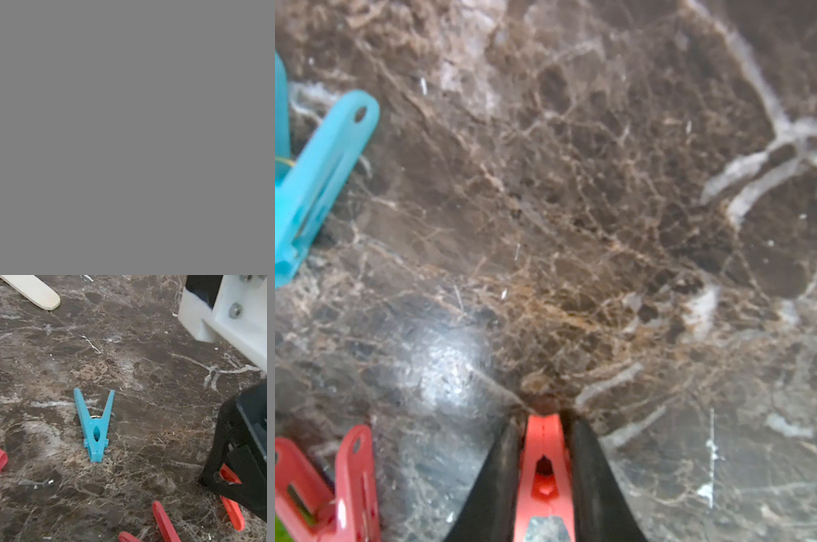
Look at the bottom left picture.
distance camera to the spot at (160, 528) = 19 centimeters
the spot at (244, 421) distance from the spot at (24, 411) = 16 centimeters
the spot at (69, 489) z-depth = 20 centimeters
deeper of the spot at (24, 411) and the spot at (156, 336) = the spot at (156, 336)
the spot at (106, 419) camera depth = 22 centimeters
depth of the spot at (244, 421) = 12 centimeters
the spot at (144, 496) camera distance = 20 centimeters
